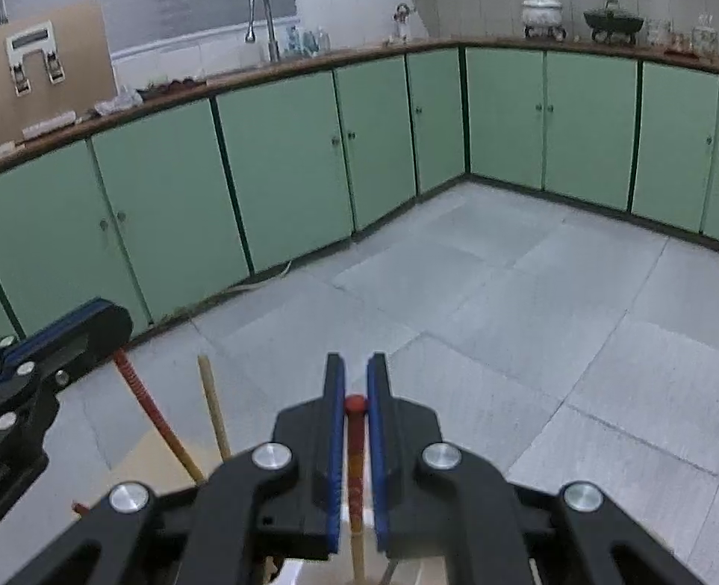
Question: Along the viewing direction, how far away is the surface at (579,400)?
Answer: 1098 mm

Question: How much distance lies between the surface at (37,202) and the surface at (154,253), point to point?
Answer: 445 mm

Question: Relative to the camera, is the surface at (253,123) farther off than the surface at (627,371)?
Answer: yes

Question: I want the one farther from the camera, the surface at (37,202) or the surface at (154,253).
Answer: the surface at (154,253)

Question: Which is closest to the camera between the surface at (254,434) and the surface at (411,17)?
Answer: the surface at (254,434)

